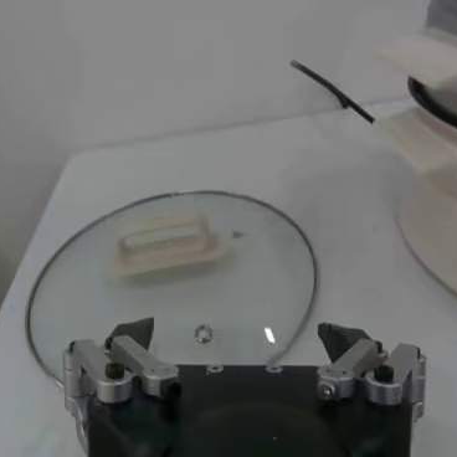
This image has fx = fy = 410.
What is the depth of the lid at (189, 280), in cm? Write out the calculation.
Real size ≈ 28.0 cm
Opposite edges: (31, 293), (316, 271)
Apparent size = sqrt((316 - 31)^2 + (293 - 271)^2) = 286 px
Depth = focal length * real size / apparent size = 410 * 28.0 / 286 = 40.1 cm
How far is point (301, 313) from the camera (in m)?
0.34
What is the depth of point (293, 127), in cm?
62.6
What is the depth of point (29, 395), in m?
0.32
